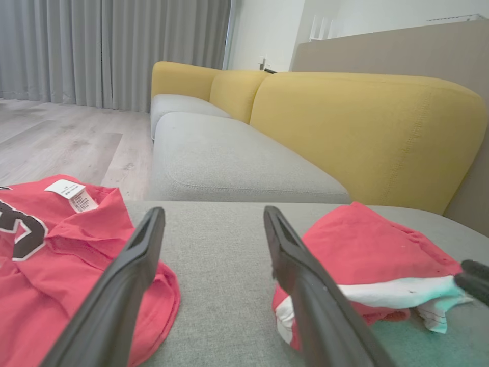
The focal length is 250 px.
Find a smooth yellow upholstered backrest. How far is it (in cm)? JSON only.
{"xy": [387, 130], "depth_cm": 69.6}
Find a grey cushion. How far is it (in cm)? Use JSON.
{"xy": [220, 162], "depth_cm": 69.7}
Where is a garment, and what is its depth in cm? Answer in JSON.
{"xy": [16, 261], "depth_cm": 20.4}
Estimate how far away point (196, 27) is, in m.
3.192
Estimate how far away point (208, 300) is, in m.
0.229
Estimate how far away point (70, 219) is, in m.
0.241
